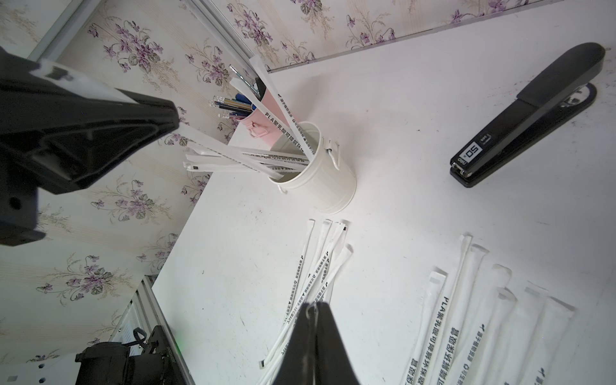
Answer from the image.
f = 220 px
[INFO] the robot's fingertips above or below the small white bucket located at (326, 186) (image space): below
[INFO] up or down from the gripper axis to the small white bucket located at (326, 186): down
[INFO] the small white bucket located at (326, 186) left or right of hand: right
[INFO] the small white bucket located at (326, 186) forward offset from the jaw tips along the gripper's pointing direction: 21 centimetres
